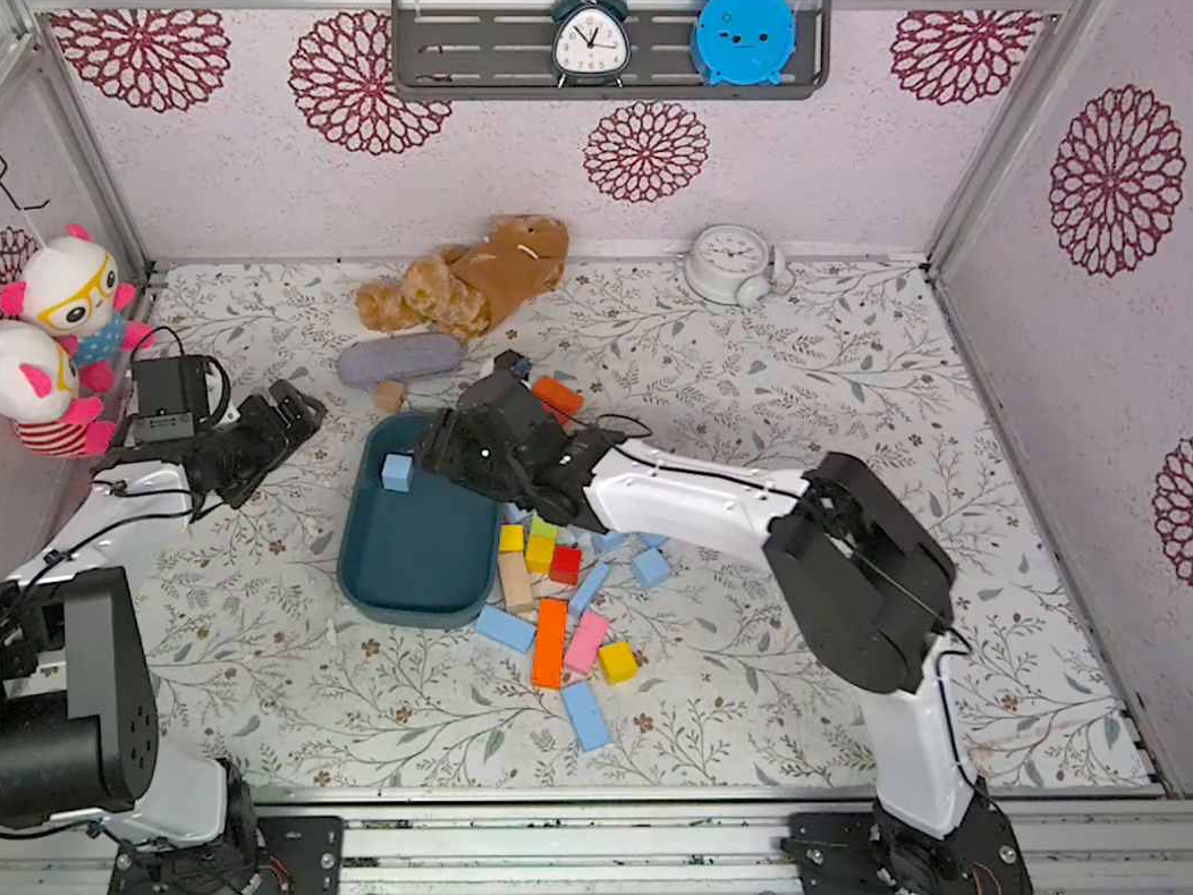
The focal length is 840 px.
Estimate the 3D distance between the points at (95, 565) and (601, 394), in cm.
71.1
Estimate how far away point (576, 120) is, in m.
1.113
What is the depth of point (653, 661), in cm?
87.8
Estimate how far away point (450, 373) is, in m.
1.098
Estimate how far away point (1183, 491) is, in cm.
85.0
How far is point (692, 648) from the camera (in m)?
0.881
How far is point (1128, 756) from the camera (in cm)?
81.7
